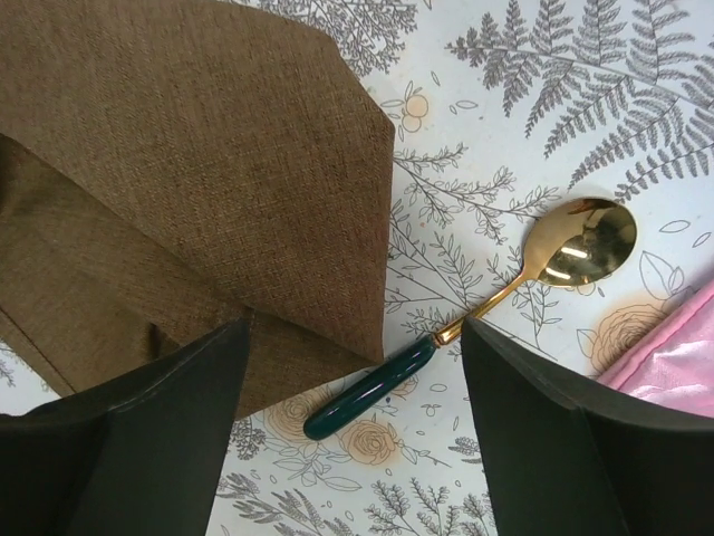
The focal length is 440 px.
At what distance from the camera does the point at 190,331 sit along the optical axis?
0.179 metres

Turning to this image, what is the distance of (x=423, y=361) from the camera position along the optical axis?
21.3 cm

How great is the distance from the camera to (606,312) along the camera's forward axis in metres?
0.207

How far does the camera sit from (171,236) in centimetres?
16.4

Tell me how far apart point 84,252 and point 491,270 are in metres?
0.184

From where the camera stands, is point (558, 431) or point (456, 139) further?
point (456, 139)

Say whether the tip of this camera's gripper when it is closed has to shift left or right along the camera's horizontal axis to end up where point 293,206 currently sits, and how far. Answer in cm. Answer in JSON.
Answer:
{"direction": "left", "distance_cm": 2.2}

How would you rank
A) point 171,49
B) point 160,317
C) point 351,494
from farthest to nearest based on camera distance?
point 351,494 → point 160,317 → point 171,49

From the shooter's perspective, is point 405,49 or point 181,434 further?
point 405,49

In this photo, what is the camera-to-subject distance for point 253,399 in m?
0.219

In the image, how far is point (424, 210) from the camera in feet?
0.676

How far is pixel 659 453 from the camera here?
5.1 cm

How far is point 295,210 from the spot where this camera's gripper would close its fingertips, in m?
0.049

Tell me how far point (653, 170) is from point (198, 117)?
0.631ft

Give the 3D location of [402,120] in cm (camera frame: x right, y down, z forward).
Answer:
(2.0, -6.9, 19.9)

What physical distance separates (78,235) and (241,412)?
0.112m

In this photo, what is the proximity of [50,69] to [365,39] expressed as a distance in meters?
0.128

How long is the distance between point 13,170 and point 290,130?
158mm

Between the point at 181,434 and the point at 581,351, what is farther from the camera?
the point at 581,351

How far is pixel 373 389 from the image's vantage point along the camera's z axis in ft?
0.713

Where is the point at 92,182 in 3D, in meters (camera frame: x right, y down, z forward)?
(-0.104, -0.035, 0.170)

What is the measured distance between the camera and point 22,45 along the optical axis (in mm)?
172

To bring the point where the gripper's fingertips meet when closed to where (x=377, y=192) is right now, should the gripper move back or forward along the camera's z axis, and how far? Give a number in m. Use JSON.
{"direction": "forward", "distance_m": 0.023}

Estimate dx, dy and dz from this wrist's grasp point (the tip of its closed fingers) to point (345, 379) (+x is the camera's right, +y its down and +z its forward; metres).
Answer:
(-0.005, 0.036, 0.079)

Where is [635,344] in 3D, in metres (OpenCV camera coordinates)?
(0.134, 0.034, 0.209)

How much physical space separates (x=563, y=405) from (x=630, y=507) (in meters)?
0.019

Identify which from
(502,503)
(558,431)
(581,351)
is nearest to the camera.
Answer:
(558,431)
